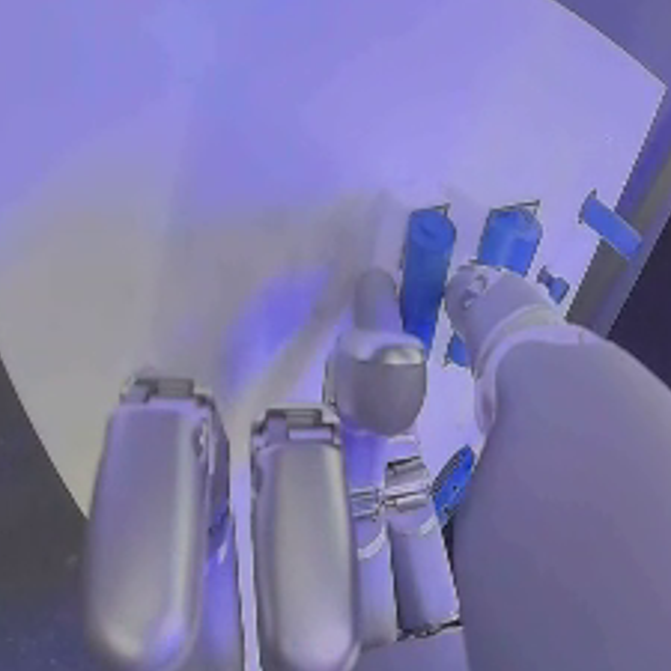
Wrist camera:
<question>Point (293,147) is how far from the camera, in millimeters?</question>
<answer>100 millimeters</answer>
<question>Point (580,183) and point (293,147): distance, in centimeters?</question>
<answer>19.3 centimeters</answer>
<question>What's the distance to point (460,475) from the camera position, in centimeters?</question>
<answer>34.5 centimeters</answer>
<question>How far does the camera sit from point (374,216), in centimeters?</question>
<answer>12.8 centimeters</answer>
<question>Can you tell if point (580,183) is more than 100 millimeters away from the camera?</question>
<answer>Yes</answer>
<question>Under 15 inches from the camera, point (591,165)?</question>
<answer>Yes</answer>
